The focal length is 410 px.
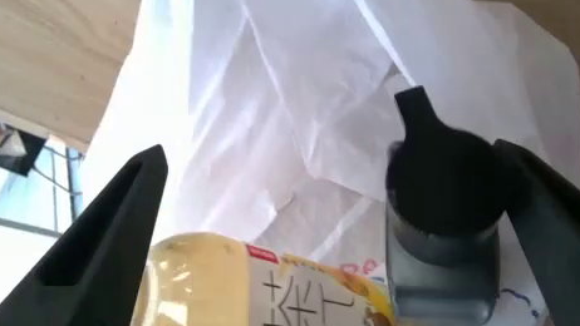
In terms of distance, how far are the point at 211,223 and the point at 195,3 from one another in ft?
0.513

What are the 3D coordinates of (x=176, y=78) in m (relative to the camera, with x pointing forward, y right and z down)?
(0.199, -0.054, -0.040)

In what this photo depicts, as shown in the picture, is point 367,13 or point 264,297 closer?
point 264,297

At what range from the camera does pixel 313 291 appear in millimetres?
168

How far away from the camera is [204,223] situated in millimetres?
290

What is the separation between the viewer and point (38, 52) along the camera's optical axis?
47.4 centimetres

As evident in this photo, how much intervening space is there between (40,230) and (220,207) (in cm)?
251.8

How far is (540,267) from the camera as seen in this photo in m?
0.096

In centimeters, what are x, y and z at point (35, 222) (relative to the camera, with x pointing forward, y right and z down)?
(250.4, -155.8, 36.7)

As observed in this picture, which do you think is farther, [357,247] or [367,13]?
[357,247]

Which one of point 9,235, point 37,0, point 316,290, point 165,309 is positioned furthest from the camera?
point 9,235

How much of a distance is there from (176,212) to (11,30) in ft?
1.104

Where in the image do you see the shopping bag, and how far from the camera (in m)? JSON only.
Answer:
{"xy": [294, 93], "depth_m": 0.251}

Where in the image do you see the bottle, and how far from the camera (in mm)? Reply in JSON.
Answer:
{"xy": [268, 319], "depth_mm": 148}

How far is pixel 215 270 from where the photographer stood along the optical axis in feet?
0.471

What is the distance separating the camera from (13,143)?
7.530ft

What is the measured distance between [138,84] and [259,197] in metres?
0.122

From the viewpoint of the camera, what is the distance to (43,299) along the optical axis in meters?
0.074

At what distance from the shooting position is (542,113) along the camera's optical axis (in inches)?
7.35
